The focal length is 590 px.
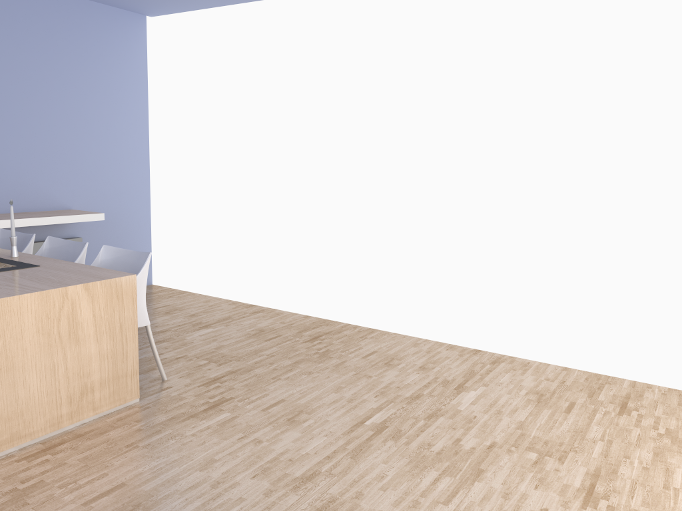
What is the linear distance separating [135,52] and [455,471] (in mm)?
4954

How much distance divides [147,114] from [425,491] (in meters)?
4.81

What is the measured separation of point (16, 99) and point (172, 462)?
11.9ft

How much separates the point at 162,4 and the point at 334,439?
4304 mm

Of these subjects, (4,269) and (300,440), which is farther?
(4,269)

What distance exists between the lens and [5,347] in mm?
2605

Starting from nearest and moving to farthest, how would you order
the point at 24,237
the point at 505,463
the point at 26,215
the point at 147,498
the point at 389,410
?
the point at 147,498
the point at 505,463
the point at 389,410
the point at 24,237
the point at 26,215

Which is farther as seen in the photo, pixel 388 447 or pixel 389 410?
pixel 389 410

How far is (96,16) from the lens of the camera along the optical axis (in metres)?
5.35

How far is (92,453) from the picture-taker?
269 cm

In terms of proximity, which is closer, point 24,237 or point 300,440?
point 300,440

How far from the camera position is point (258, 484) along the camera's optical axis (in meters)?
2.48

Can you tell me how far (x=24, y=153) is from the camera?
493 cm

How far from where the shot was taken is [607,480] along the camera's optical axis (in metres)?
2.59

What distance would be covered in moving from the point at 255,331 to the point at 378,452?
2.10 meters

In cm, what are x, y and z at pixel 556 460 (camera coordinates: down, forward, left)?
(96, 275, -100)

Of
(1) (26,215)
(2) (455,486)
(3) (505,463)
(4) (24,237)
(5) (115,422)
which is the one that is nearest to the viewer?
(2) (455,486)

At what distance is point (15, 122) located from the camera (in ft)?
15.9

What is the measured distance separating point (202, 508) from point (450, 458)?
1.14 m

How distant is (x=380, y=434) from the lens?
2.97 meters

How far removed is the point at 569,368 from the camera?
4005 mm

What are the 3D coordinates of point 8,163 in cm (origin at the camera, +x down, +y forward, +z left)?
(-75, 483, 272)

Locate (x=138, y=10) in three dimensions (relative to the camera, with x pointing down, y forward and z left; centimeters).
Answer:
(-232, 559, 191)
